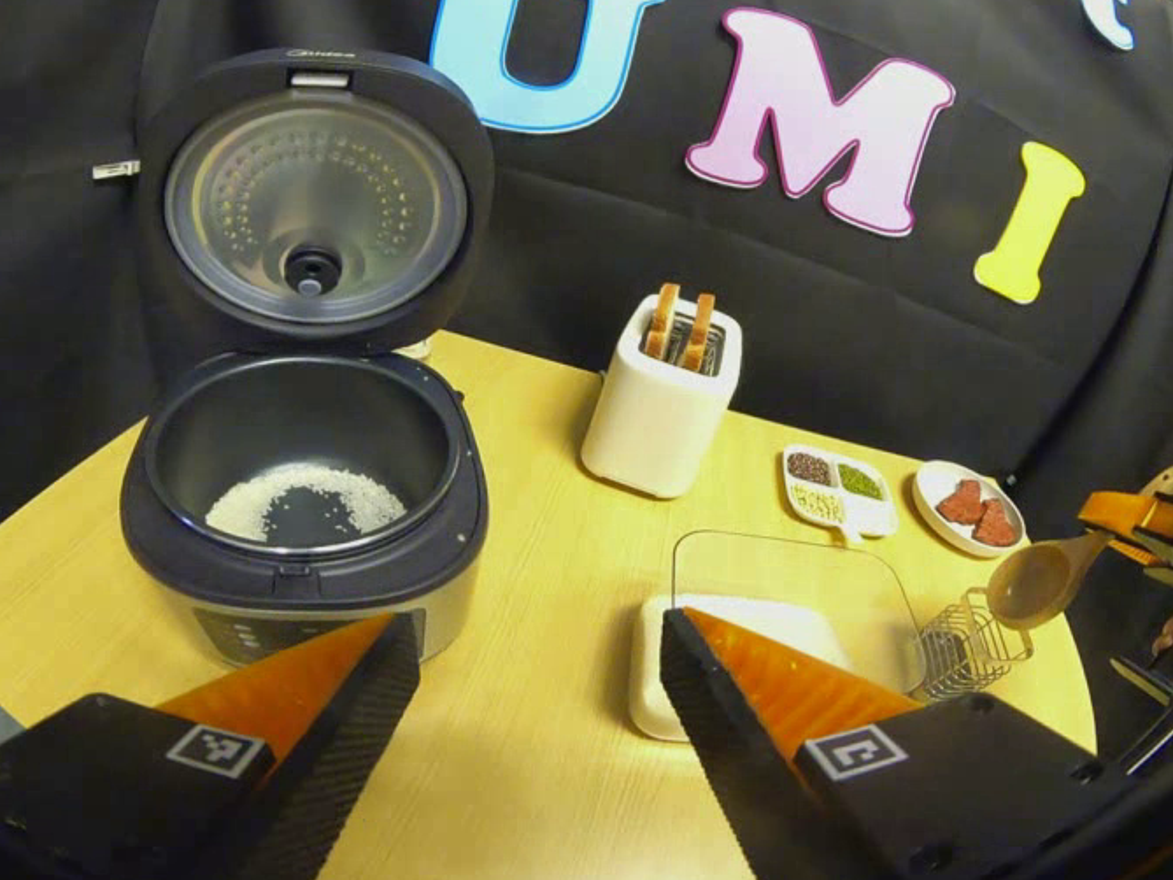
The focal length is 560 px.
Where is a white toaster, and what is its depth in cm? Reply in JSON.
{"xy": [663, 405], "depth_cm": 50.7}
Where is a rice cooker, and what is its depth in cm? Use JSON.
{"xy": [305, 496], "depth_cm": 41.2}
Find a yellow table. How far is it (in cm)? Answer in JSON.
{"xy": [532, 775], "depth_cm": 27.8}
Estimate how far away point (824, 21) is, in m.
0.531
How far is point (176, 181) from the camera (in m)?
0.285
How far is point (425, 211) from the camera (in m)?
0.353
